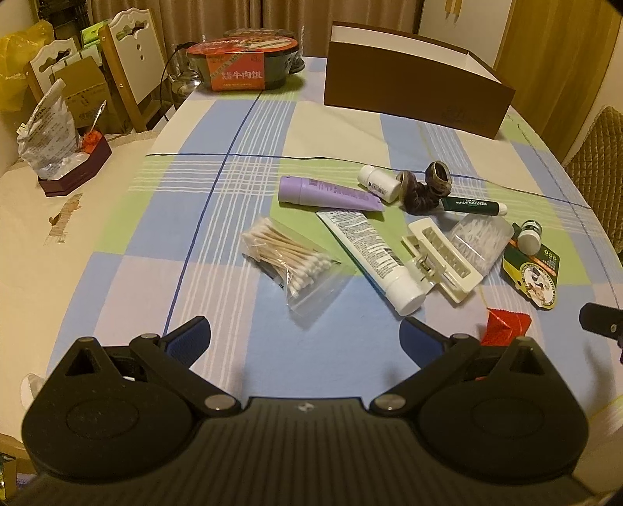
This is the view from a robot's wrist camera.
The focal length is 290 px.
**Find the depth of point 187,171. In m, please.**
0.338 m.

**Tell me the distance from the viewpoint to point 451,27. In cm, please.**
78.2 cm.

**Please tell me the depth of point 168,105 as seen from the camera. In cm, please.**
112.6 cm.

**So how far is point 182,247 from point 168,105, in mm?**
1202 mm.

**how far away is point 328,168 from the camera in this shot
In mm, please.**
352 mm.

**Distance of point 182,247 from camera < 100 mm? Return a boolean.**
False

